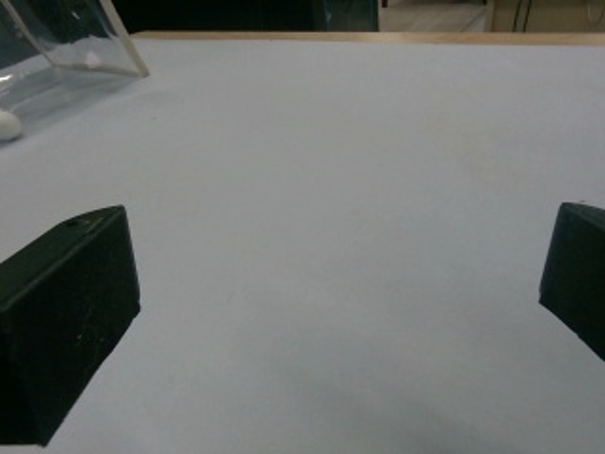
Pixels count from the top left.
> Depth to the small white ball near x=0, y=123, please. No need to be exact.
The small white ball near x=0, y=123 sits about 0.37 metres away.
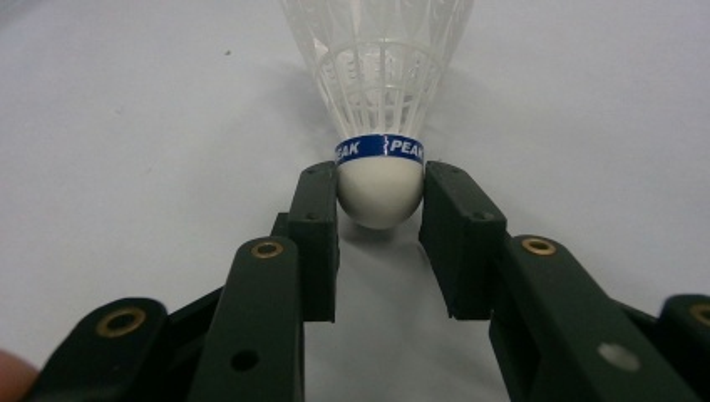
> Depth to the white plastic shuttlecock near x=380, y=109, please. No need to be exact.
The white plastic shuttlecock near x=380, y=109 sits about 0.10 metres away.
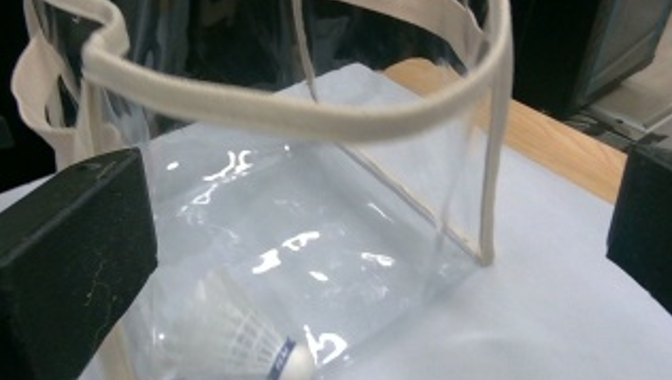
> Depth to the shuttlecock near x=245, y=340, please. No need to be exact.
The shuttlecock near x=245, y=340 sits about 0.26 metres away.
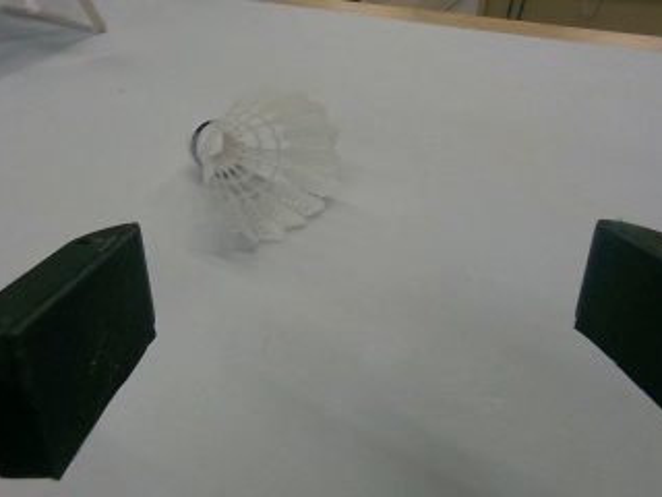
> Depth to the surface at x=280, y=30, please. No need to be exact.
The surface at x=280, y=30 sits about 0.39 metres away.
